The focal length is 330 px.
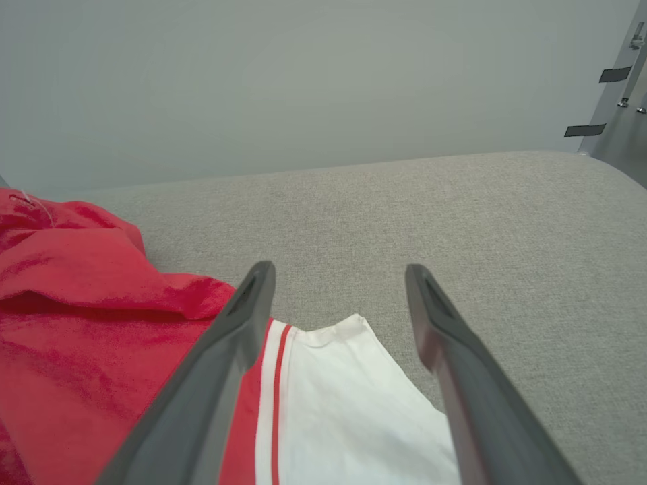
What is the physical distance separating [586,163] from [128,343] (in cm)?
49.1

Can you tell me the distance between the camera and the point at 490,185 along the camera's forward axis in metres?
0.344

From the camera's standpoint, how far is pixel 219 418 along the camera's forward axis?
6.7 centimetres

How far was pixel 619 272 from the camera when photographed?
9.74 inches

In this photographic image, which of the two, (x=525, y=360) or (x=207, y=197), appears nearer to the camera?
(x=525, y=360)

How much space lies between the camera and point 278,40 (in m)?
0.489

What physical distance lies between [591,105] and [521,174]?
32.4 centimetres

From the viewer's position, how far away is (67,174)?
0.681 m

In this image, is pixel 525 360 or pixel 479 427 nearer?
pixel 479 427

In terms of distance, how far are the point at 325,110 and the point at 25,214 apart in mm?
439

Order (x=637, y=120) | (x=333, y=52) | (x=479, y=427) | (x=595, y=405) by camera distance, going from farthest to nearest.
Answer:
(x=637, y=120) → (x=333, y=52) → (x=595, y=405) → (x=479, y=427)

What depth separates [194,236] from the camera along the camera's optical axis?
31.9cm

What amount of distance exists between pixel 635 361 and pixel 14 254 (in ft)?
1.300

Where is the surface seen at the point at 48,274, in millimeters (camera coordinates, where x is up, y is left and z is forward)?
(-20, 169, 200)

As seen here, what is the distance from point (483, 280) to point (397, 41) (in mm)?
400

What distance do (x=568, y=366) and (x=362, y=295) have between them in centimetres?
13.7

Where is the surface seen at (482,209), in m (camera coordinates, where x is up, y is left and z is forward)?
(0.031, -0.152, 0.312)

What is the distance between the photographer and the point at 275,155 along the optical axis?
62.0 cm

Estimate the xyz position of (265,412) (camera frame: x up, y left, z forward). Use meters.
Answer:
(-0.100, 0.034, 0.193)

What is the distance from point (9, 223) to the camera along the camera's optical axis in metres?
0.230

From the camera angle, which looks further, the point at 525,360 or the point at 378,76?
the point at 378,76

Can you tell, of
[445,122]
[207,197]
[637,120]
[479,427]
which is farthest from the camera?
[637,120]

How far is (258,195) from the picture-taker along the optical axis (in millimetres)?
375
